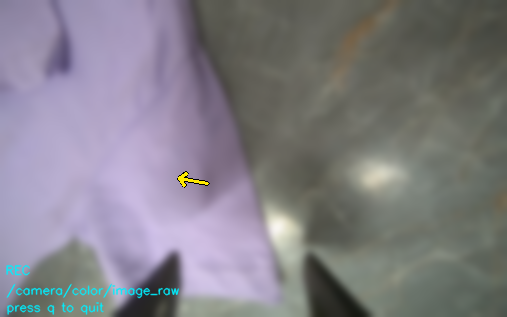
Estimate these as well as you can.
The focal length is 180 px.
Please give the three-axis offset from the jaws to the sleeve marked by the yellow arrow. Left 1.6 in / up 1.0 in / forward 1.5 in.
